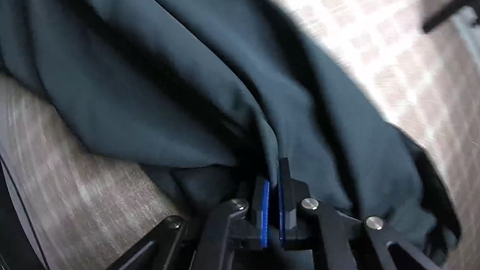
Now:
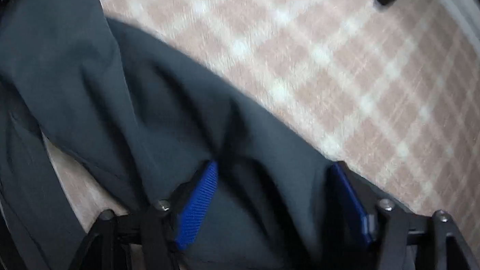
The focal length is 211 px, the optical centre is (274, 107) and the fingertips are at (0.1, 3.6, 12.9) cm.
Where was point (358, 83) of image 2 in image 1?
[409, 81]
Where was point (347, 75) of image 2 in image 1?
[402, 74]
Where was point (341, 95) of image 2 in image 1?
[399, 86]
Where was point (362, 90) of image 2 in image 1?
[411, 86]
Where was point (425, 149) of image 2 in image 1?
[442, 138]
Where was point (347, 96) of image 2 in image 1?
[402, 88]
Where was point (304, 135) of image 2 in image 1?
[377, 107]
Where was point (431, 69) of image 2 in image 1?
[451, 83]
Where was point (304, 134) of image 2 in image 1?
[378, 107]
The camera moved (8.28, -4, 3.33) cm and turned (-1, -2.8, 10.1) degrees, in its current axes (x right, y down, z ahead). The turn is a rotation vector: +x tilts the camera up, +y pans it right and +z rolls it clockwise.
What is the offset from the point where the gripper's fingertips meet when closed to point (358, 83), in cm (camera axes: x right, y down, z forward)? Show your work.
Match in image 1: (409, 81)
Lens distortion: too large to triangulate
Estimated depth ≈ 15.2 cm
Right of the camera ≈ 6.5 cm
Down from the camera ≈ -1.9 cm
Offset = (right, down, depth) - fingertips = (6.5, -1.9, 15.2) - (0.1, 3.6, 12.9) = (6.4, -5.5, 2.3) cm
Between the fingers? no
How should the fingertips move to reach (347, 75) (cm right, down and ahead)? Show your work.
Match in image 1: (402, 74)
Lens distortion: too large to triangulate
Estimated depth ≈ 15.3 cm
Right of the camera ≈ 5.6 cm
Down from the camera ≈ -2.5 cm
Offset = (right, down, depth) - fingertips = (5.6, -2.5, 15.3) - (0.1, 3.6, 12.9) = (5.5, -6.1, 2.4) cm
Between the fingers? no
